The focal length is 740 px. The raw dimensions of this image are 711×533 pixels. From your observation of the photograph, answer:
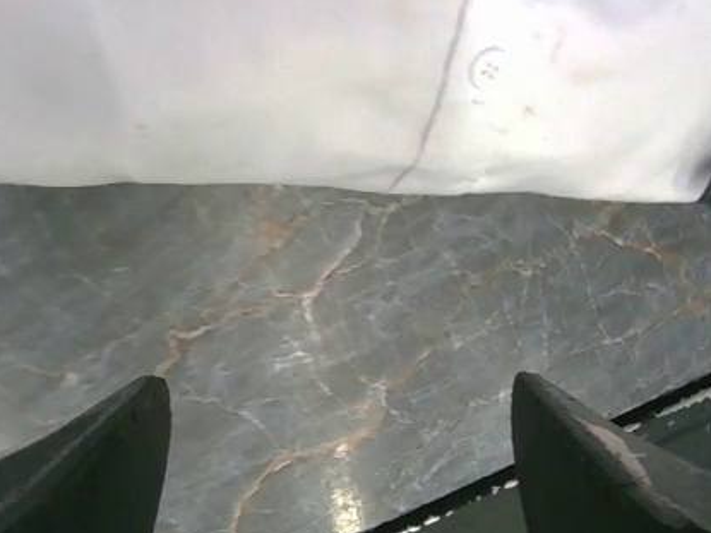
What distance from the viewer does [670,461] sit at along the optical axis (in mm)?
95

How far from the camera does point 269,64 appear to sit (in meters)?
0.195

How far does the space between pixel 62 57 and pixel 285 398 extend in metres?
0.140

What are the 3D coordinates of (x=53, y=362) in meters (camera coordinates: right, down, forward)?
(-0.095, 0.030, 0.229)

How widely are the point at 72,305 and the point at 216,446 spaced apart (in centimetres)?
7.3

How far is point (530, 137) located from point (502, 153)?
0.42 inches

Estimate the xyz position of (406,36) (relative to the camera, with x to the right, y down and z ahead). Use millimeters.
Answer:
(14, -62, 205)

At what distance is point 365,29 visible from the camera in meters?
0.200

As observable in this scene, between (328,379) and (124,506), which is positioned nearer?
(124,506)

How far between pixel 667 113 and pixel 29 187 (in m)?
0.212

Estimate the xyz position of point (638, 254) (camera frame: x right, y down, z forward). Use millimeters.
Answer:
(120, -5, 317)

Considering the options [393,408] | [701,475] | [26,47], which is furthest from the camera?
[393,408]

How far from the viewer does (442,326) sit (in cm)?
28.6

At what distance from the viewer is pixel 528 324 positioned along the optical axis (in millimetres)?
303

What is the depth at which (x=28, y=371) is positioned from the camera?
0.744 feet

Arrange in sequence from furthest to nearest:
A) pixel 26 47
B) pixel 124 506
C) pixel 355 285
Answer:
1. pixel 355 285
2. pixel 26 47
3. pixel 124 506

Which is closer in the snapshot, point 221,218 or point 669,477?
point 669,477

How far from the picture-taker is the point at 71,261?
222mm

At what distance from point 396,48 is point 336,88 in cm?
2.0

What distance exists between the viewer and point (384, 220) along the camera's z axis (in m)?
0.262

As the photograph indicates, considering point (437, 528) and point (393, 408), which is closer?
point (393, 408)

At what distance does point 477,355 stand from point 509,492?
0.245 feet

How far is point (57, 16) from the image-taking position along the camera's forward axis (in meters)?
0.173
